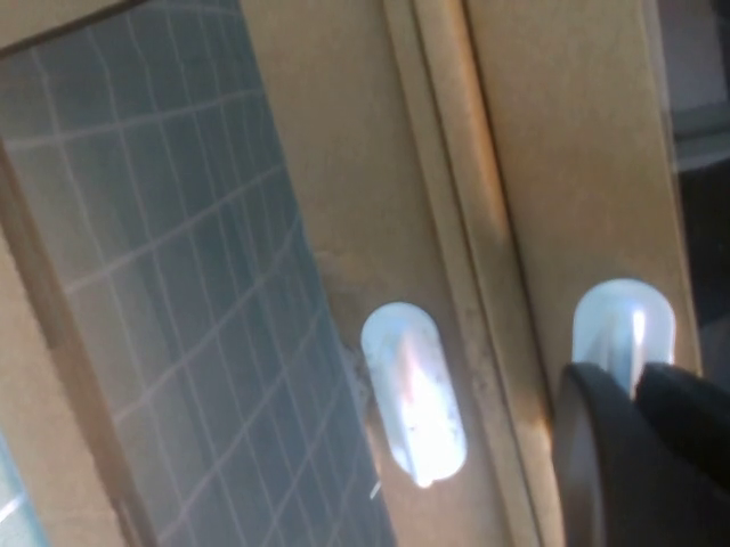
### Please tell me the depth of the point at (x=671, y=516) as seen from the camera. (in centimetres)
around 6.9 cm

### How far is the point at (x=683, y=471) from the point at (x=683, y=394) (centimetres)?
around 2.3 cm

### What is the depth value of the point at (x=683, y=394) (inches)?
around 3.9 in

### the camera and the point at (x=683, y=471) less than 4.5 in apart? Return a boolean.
true

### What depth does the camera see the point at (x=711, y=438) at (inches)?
around 3.6 in

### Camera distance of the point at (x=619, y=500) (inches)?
around 2.9 in

